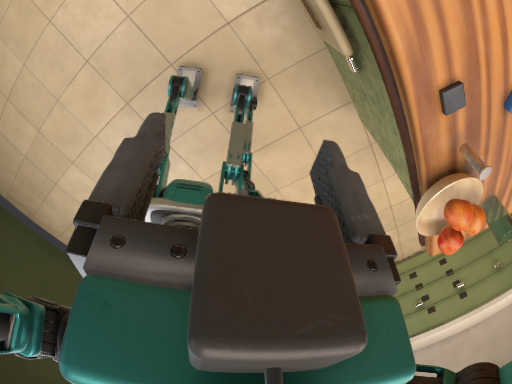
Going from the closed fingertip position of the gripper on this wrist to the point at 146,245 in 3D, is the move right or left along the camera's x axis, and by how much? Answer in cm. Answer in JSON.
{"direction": "left", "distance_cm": 2.2}

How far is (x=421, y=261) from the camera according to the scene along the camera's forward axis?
2.235m

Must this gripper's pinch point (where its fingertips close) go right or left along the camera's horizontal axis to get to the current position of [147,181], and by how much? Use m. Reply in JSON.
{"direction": "left", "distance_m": 0.046}

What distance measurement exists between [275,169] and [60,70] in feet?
4.540

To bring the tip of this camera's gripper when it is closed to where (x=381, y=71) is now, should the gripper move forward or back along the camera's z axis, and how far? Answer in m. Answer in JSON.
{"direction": "forward", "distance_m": 0.203}

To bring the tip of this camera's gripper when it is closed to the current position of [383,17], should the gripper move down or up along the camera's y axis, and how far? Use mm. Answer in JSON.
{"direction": "up", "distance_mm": 195}

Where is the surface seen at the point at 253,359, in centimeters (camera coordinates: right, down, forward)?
(0.0, 2.6, 3.4)

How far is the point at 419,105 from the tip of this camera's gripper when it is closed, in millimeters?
336

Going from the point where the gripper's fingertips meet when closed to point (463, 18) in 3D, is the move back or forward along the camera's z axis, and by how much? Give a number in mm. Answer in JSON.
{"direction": "forward", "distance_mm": 72}

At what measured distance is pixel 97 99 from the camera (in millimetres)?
1158

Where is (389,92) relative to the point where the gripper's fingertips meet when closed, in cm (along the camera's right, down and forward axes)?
(23.6, -14.1, 22.5)

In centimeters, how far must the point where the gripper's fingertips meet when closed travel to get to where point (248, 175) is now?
84.3

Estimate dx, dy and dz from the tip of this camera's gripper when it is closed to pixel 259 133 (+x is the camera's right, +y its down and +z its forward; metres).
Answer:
(0.027, -0.285, 1.216)

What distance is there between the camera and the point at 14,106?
42.62 inches

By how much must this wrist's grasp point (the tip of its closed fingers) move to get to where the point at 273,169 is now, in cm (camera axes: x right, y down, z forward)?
(11.3, -10.6, 139.2)

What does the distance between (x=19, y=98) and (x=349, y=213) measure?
1.872m

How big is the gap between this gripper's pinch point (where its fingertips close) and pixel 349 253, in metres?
0.098

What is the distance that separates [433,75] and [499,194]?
1.572ft

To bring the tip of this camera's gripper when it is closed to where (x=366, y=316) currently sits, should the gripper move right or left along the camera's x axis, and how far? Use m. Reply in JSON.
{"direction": "right", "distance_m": 0.039}

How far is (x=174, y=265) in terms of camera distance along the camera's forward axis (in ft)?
0.210
